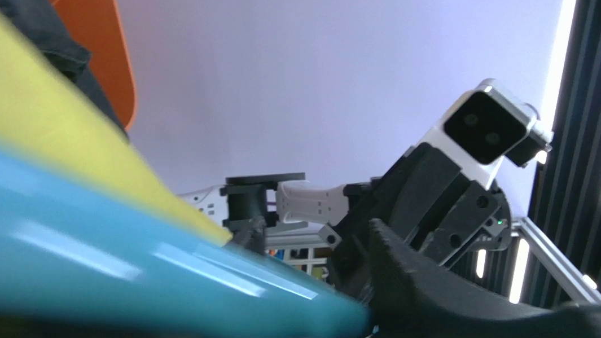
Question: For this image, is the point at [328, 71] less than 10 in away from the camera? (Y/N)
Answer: N

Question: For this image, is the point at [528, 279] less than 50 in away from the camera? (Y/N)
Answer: N

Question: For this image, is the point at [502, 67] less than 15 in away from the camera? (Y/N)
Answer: N

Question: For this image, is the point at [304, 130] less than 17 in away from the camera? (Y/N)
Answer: N

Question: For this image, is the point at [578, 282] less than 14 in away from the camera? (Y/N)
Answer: N

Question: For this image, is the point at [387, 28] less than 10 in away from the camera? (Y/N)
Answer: N

